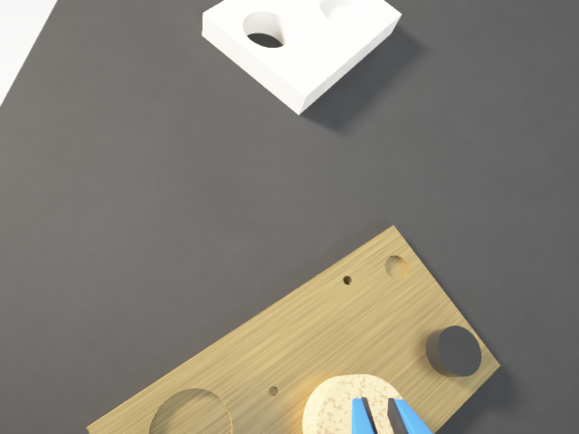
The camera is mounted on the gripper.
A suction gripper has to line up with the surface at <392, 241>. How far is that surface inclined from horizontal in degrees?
About 0 degrees.
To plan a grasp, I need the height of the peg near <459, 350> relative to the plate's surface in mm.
About 12 mm.
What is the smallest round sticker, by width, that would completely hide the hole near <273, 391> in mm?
About 4 mm.
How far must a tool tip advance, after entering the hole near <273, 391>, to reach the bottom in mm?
About 3 mm.
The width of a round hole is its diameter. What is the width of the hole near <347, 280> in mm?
About 5 mm.
